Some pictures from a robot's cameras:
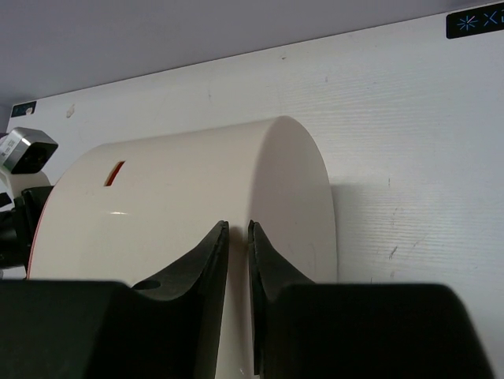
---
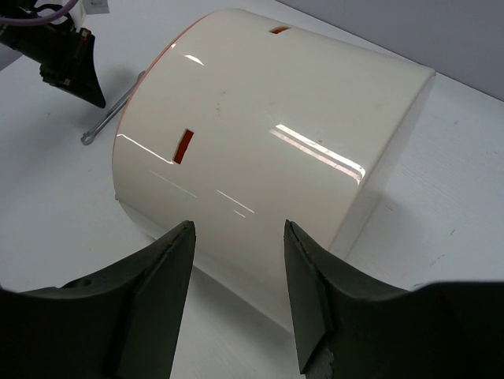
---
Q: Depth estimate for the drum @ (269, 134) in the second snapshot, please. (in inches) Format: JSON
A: {"estimate_in": 7.1}
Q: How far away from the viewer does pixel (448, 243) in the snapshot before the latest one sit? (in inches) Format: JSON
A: {"estimate_in": 12.4}
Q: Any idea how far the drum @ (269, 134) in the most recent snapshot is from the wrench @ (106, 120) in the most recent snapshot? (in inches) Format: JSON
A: {"estimate_in": 19.4}
